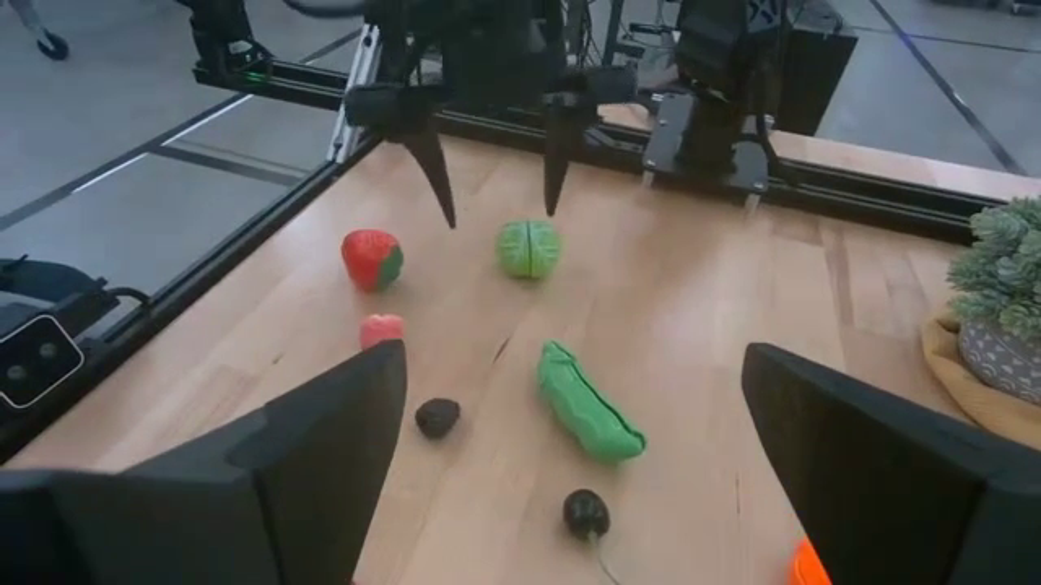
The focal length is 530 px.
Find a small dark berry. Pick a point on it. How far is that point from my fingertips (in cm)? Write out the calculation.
Where the fingertips would meet: at (570, 377), depth ≈ 10.9 cm
Small dark berry: at (439, 411), depth ≈ 31.3 cm
Ahead = object depth − fingertip depth = 31.3 − 10.9 = 20.4 cm
Right of the fingertips ≈ -5.7 cm
Down from the fingertips ≈ 5.6 cm
Straight-line distance = √(ahead² + right² + down²) = √(20.4² + (-5.7)² + 5.6²) = 21.9 cm
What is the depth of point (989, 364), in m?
0.344
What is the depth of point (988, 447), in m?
0.067
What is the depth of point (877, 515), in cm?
7.3
